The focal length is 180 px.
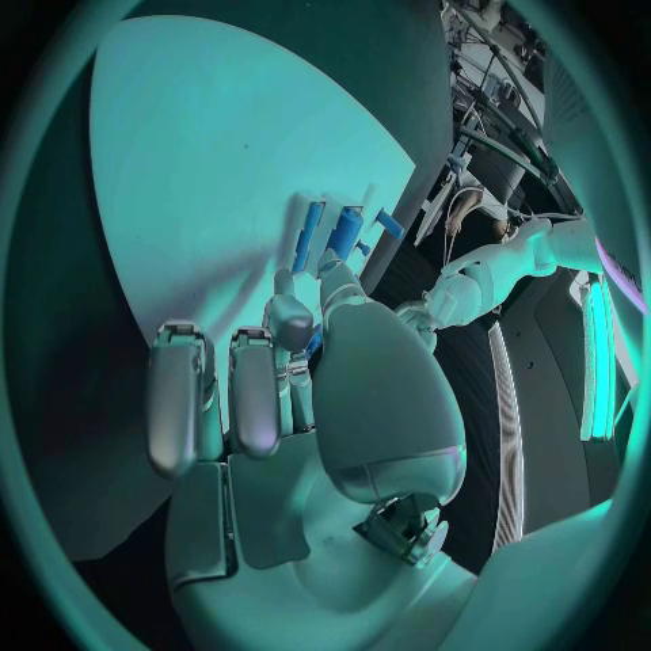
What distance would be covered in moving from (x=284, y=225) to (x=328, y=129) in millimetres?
64

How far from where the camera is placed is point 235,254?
0.346 feet

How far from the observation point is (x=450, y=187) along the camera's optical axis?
1160mm

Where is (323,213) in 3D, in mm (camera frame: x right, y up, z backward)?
(2, 70, -132)

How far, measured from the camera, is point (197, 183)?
6.1cm

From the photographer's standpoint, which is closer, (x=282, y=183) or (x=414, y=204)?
(x=282, y=183)

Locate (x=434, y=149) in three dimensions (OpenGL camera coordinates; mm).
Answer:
(260, 320, -293)

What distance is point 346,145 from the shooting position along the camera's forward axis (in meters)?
0.118

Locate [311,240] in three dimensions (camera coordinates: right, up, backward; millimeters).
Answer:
(-8, 56, -144)

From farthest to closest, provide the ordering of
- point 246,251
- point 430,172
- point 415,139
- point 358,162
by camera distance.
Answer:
point 430,172
point 415,139
point 358,162
point 246,251

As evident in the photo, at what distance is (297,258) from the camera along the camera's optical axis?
0.147 m

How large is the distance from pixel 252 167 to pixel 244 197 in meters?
0.014

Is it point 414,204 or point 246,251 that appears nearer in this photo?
point 246,251

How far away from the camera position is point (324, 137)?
9.9cm

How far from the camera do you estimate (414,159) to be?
24.1cm

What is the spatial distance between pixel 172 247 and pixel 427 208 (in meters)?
1.733

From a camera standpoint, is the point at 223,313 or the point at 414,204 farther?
the point at 414,204

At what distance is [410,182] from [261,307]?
0.351 metres

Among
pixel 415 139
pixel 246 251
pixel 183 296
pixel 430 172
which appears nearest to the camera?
pixel 183 296

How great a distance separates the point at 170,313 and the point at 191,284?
0.065 feet

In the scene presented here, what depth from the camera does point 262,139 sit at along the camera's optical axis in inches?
2.81

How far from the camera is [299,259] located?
0.483 feet
